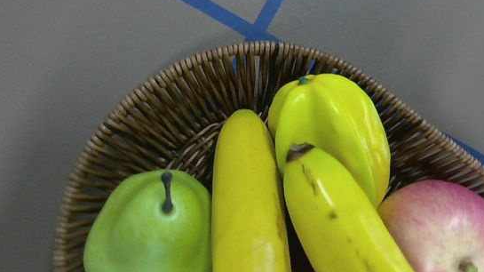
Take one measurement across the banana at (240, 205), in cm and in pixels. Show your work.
Real size ≈ 3.6 cm
Edges: (212, 206), (283, 204)
Size in pixels = sqrt((283 - 212)^2 + (206 - 204)^2) = 71 px
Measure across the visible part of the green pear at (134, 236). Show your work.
Real size ≈ 6.2 cm
Edges: (88, 236), (210, 236)
Size in pixels = 210 - 88 = 122 px
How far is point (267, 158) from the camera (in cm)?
22.0
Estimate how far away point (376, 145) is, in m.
0.220
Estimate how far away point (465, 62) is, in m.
0.312
